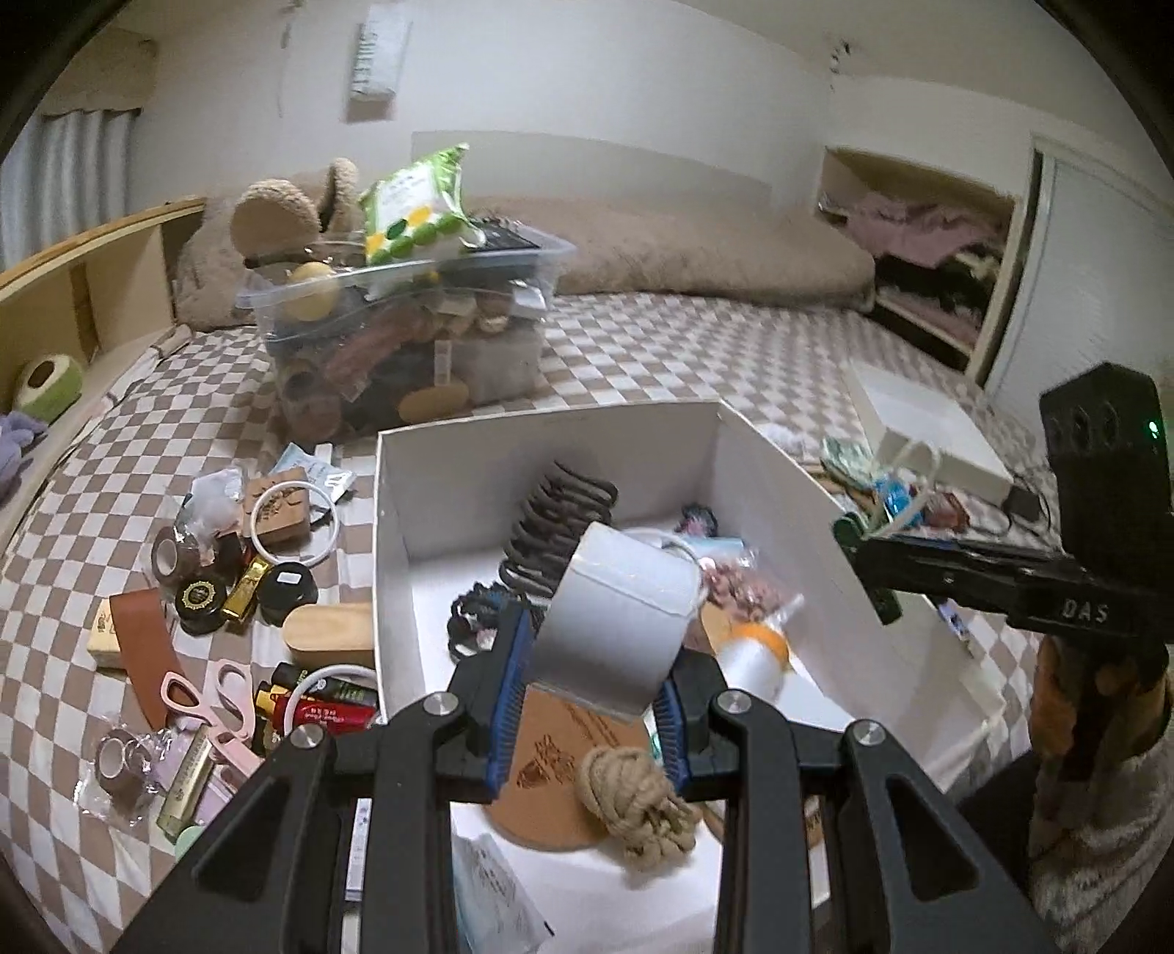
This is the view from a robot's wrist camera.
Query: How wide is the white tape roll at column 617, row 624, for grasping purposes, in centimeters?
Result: About 2.9 cm.
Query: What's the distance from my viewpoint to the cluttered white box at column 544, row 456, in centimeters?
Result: About 32.3 cm.
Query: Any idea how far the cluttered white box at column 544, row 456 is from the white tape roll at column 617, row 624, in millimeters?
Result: About 243 mm.
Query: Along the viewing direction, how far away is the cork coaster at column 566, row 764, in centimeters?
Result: About 20.7 cm.
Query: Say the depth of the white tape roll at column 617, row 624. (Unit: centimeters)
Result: About 9.0 cm.
